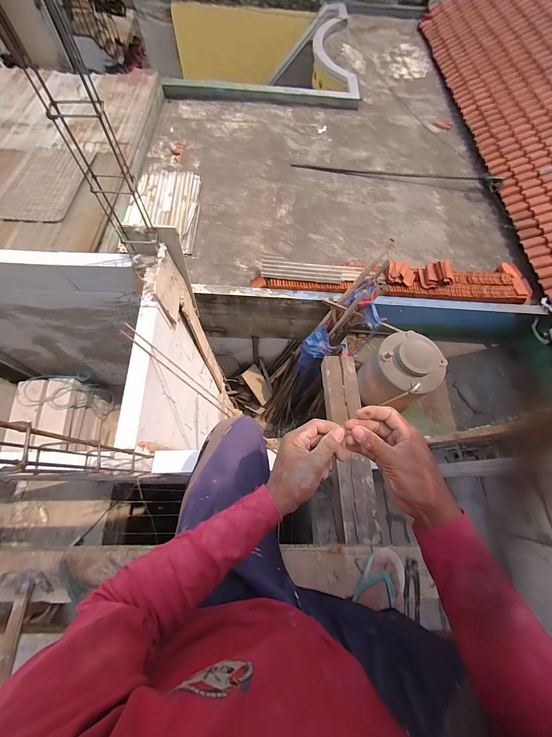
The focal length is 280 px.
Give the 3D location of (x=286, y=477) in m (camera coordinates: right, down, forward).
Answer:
(0.014, 0.144, 0.365)

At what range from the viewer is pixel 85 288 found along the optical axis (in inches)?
71.24

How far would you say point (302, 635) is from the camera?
0.36m

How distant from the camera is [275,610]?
403 mm

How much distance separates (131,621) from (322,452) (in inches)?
10.49

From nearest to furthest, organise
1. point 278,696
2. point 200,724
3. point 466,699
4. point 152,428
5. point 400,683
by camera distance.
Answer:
1. point 200,724
2. point 278,696
3. point 466,699
4. point 400,683
5. point 152,428

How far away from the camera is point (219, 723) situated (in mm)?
185

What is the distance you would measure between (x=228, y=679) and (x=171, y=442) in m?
1.25

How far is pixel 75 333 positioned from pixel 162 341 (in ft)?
3.90

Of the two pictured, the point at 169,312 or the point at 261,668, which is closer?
the point at 261,668

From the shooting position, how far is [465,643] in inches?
11.84

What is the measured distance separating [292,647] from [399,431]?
29.1 centimetres

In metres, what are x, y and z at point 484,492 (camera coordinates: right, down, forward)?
(0.707, 0.418, 0.931)

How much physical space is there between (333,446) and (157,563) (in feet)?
0.85

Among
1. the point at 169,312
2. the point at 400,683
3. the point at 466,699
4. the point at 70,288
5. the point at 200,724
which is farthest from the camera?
the point at 70,288

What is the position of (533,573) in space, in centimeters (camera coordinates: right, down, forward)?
(70.7, 56.3, 75.6)

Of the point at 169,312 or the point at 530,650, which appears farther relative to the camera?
the point at 169,312

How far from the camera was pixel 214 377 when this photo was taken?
8.405ft

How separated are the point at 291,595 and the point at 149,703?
1.102 feet

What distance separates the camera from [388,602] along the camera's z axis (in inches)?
27.45

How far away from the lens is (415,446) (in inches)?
13.69

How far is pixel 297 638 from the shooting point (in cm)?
35.4

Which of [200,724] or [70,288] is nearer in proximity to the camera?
[200,724]
